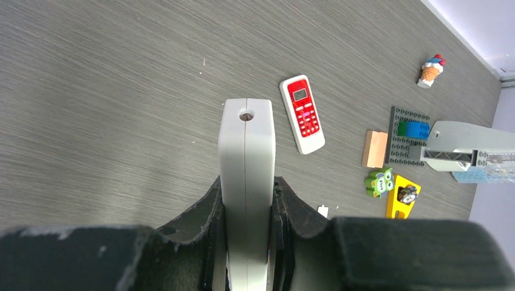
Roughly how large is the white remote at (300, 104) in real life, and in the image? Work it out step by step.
True size ≈ 13.2 cm
Opposite edges: (292, 78), (314, 150)
Size in pixels = √((314 - 292)² + (150 - 78)²) = 75 px
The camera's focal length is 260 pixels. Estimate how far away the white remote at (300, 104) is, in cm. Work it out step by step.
Distance from the camera = focal length · true size / size in pixels = 260 · 13.2 / 75 = 45.8 cm
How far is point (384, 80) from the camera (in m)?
0.563
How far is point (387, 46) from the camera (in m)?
0.561
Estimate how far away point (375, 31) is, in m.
0.543
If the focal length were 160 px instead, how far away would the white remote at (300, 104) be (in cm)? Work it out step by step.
Distance from the camera = focal length · true size / size in pixels = 160 · 13.2 / 75 = 28.2 cm
